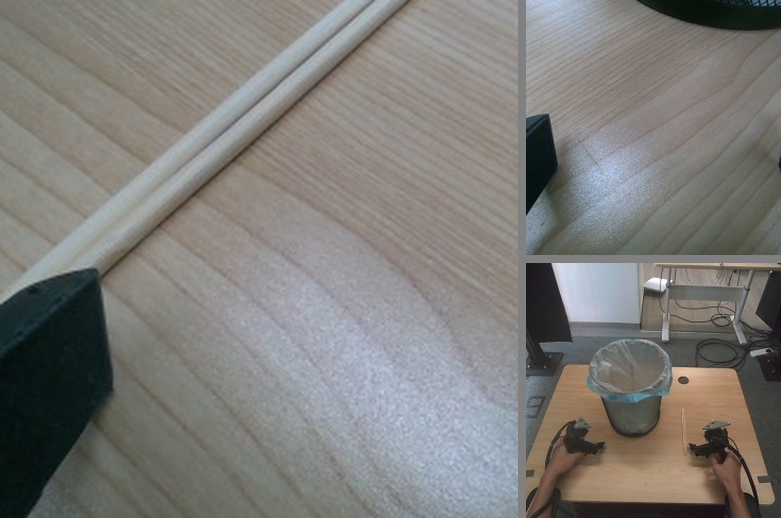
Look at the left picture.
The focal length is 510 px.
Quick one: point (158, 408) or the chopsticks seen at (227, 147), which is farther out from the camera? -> The chopsticks seen at (227, 147) is more distant.
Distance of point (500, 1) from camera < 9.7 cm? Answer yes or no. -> no
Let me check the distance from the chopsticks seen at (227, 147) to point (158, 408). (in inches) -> Around 2.4 in.
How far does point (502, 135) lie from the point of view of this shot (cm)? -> Maybe 11.9 cm.
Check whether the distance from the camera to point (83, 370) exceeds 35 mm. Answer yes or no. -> yes
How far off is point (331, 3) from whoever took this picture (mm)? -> Somewhere near 144 mm.
